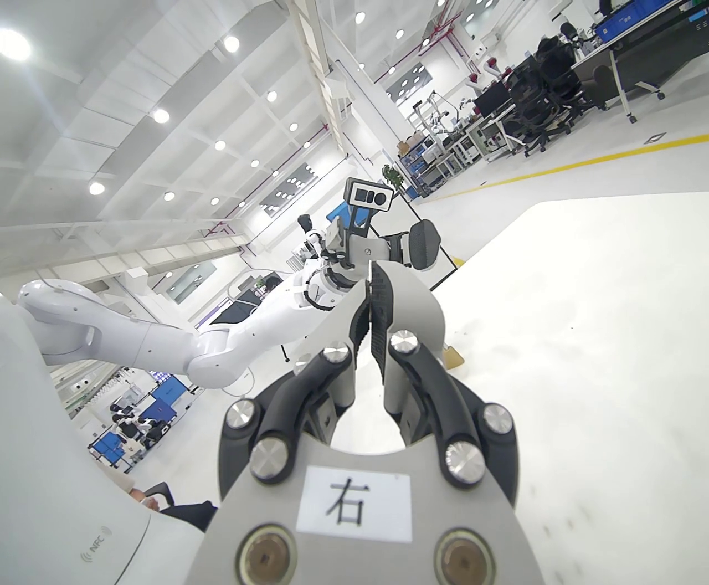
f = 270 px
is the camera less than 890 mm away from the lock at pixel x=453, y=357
yes

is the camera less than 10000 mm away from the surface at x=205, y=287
yes

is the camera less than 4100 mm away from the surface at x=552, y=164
yes

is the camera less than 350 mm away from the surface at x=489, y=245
no

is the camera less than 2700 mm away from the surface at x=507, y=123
no

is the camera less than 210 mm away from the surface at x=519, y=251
no

